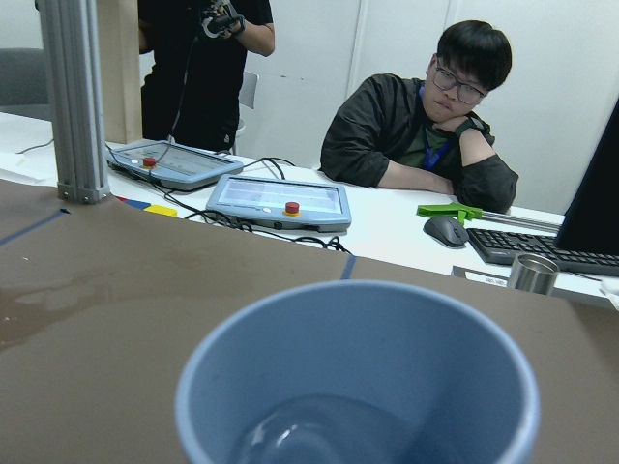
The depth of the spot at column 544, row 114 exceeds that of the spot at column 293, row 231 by fifty-three inches.
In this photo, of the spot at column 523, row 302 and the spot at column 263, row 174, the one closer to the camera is the spot at column 523, row 302.
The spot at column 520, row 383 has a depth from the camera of six inches.
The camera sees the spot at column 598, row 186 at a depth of twenty-three inches.
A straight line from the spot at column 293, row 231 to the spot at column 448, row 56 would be twenty-five inches long.
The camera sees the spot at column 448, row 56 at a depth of forty-four inches.
